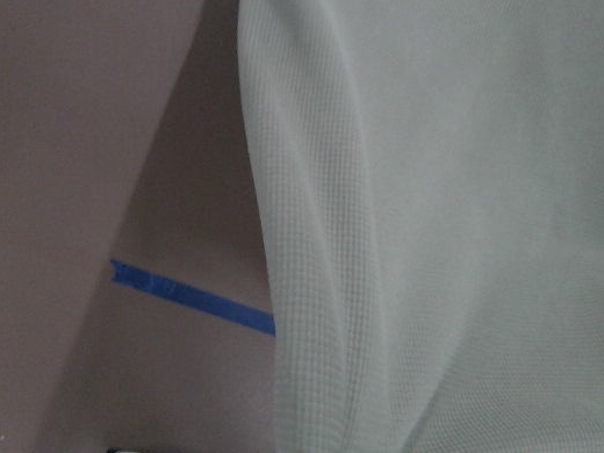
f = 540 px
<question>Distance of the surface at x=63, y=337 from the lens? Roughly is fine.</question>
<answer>~26cm</answer>
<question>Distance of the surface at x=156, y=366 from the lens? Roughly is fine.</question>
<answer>~27cm</answer>
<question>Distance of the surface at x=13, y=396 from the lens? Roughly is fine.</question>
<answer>~26cm</answer>
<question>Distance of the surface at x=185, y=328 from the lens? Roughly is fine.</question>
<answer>~27cm</answer>
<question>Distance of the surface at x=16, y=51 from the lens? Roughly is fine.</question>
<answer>~24cm</answer>
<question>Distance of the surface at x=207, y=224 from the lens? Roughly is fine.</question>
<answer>~27cm</answer>
